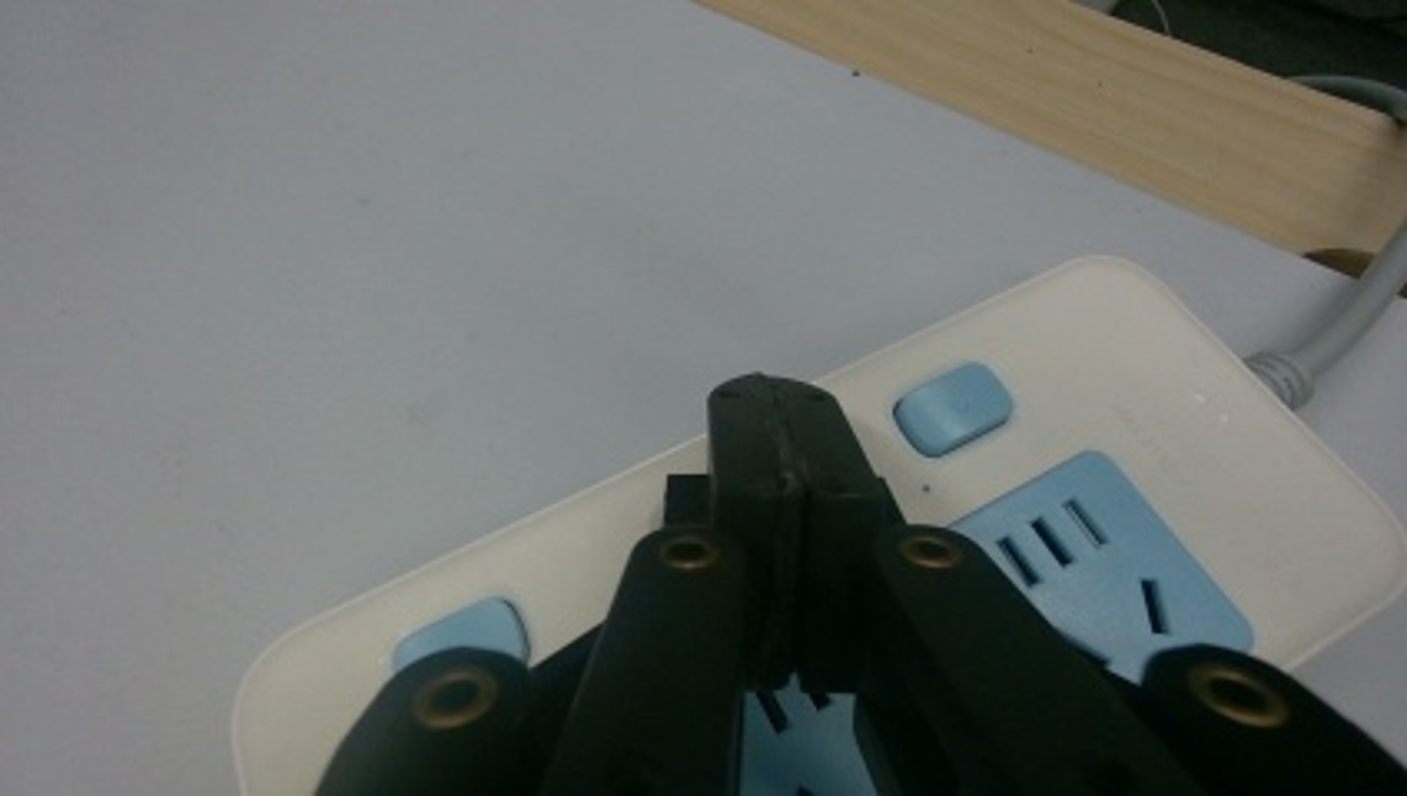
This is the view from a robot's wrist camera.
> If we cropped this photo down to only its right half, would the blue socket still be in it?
Yes.
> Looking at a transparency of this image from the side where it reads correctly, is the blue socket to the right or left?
Right.
